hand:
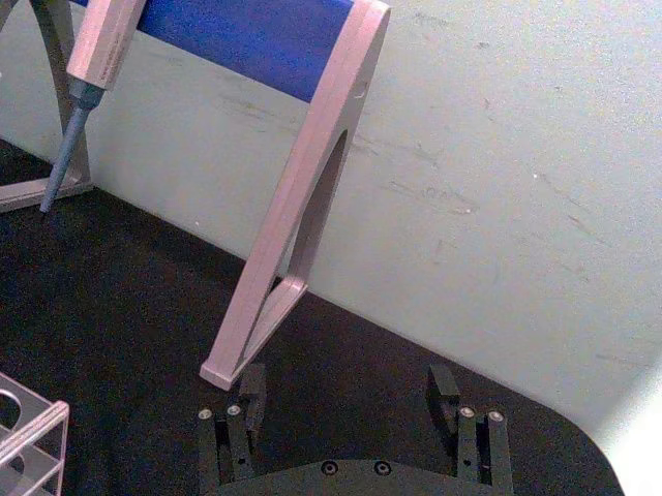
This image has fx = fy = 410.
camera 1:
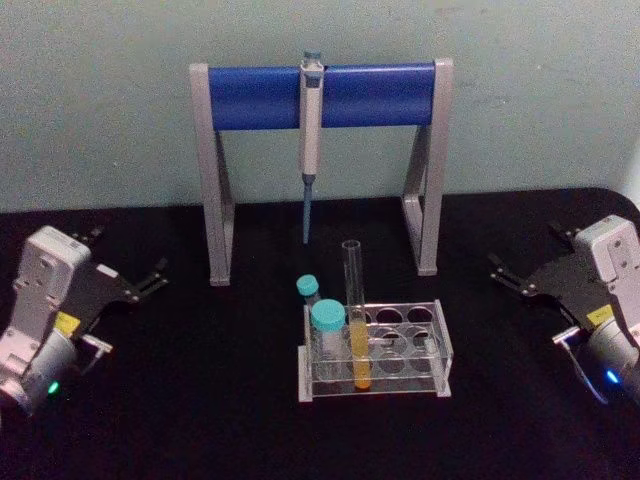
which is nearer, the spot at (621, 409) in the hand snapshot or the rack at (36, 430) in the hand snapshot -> the rack at (36, 430) in the hand snapshot
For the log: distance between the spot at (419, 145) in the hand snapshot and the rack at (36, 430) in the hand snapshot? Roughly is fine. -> approximately 34 centimetres
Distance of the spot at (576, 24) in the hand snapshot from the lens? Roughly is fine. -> approximately 31 centimetres
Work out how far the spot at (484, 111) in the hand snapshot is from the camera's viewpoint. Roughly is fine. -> approximately 35 centimetres
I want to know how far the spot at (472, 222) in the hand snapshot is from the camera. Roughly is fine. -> approximately 38 centimetres
